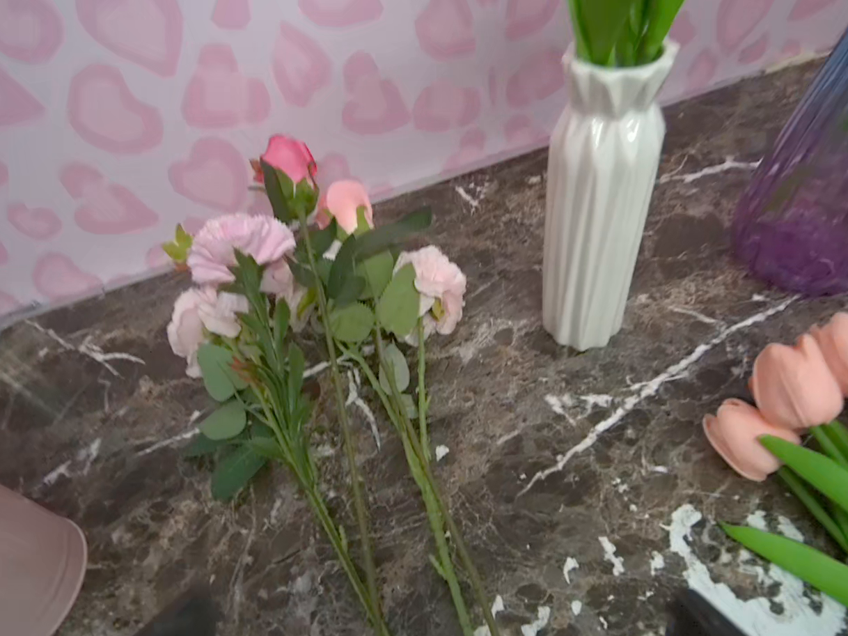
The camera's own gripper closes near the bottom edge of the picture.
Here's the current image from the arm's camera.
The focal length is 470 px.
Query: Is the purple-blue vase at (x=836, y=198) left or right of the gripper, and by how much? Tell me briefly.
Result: Roughly 25.5 centimetres to the right.
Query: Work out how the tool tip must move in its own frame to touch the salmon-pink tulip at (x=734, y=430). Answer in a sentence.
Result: Go 16.9 centimetres to the right, 7.2 centimetres down and 15.5 centimetres forward.
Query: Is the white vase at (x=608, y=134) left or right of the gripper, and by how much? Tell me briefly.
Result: Roughly 8.6 centimetres to the right.
